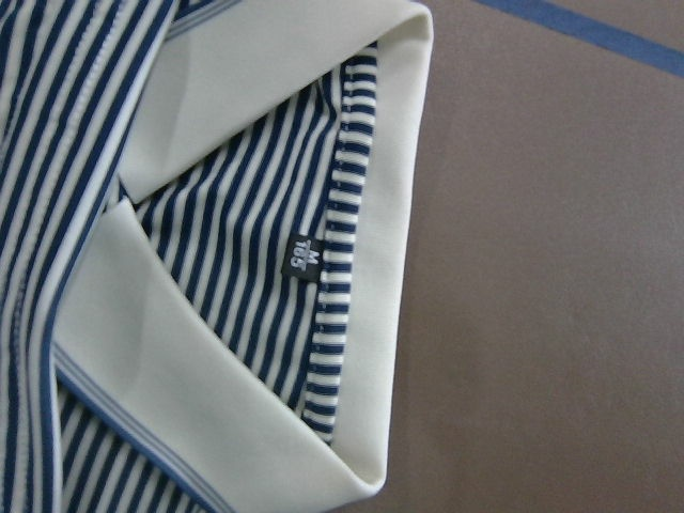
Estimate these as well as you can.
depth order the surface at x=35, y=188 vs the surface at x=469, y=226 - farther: the surface at x=469, y=226
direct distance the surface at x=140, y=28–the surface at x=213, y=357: 11cm
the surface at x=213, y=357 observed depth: 16cm
